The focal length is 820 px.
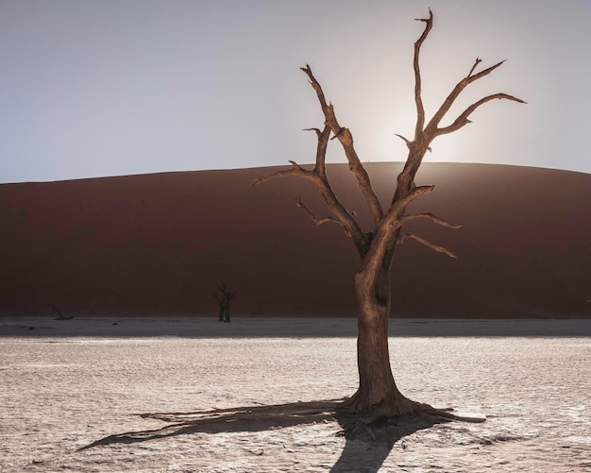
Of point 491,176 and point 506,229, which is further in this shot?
point 491,176

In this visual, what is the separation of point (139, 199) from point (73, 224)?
549 cm

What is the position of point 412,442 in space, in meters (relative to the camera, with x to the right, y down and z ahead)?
(1.01, 1.77, 7.09)

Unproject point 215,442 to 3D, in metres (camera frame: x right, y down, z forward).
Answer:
(-0.69, 1.79, 7.15)

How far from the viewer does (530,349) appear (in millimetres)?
18891

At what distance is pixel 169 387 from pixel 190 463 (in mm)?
5128

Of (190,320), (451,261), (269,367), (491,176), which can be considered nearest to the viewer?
(269,367)

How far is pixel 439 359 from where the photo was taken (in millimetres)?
16016

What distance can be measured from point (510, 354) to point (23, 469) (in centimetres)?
1301

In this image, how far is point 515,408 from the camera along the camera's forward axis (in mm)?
9000

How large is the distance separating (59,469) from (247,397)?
4.21 meters

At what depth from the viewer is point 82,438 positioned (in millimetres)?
7316

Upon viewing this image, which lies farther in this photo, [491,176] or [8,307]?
[491,176]

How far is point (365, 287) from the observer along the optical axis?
8.45m

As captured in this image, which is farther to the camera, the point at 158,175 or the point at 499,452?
the point at 158,175

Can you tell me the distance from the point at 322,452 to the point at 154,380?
20.0ft

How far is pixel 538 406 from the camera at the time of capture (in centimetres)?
913

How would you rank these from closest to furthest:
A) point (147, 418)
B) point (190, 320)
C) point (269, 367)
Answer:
point (147, 418), point (269, 367), point (190, 320)

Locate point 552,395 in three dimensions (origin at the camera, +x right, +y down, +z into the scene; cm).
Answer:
(317, 195, 1013)

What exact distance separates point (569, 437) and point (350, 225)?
10.2ft

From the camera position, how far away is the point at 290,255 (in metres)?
53.5

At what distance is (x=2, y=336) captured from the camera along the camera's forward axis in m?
25.2

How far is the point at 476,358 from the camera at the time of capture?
16.3m
